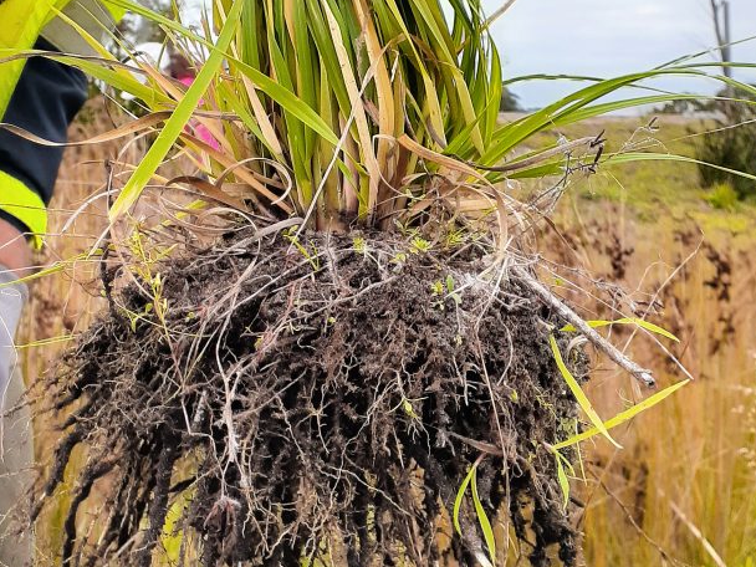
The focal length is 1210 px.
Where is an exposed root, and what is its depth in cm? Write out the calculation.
Position in the image: (317, 440)
Edges: (60, 451), (572, 428)
Apparent span = √((572 - 60)² + (451 - 428)²) = 513 px
Actual span ≈ 25.0 cm
Depth = focal length × actual span / apparent span = 1210 × 25.0 / 513 = 59.0 cm
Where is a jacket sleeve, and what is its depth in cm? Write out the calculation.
Position in the image: (31, 144)
Edges: (8, 220), (51, 45)
Apparent span = √((51 - 8)² + (220 - 45)²) = 180 px
Actual span ≈ 14.0 cm
Depth = focal length × actual span / apparent span = 1210 × 14.0 / 180 = 94.1 cm
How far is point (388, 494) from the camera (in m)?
0.594
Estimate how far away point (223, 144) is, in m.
0.651
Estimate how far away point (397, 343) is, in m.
0.568
